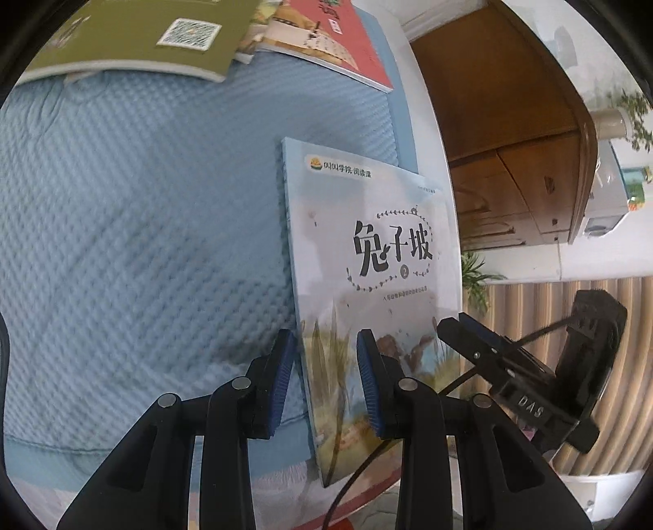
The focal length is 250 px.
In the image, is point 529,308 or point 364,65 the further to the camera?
point 529,308

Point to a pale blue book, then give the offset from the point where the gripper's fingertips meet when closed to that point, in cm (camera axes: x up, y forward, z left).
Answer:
(367, 253), offset (4.7, 3.5, -2.9)

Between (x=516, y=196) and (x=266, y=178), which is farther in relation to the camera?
(x=516, y=196)

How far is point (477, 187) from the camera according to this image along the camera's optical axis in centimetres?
43.8

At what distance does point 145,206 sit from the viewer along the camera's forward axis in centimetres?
9.1

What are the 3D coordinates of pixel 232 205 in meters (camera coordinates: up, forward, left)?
(0.033, 0.118, 0.046)

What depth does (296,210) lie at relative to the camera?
137 millimetres

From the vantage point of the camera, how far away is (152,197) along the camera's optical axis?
9.3cm

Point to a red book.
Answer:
(326, 36)

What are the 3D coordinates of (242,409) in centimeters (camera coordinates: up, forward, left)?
(-4.4, 6.9, 2.6)

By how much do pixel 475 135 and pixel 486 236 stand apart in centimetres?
75.0

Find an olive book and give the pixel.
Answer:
(135, 36)

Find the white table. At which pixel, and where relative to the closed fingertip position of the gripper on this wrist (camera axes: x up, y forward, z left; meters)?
(416,122), offset (0.209, 0.111, -0.108)

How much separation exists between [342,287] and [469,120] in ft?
1.25

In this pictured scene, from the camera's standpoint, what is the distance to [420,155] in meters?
0.24

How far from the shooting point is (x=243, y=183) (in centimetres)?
12.2

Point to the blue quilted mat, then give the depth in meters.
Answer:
[143,203], 0.090 meters

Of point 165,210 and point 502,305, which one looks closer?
point 165,210

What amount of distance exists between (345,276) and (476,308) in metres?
1.58

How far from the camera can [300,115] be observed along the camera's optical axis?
0.14 m

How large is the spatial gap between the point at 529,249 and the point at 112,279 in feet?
5.41

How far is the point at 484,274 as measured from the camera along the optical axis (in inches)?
52.64
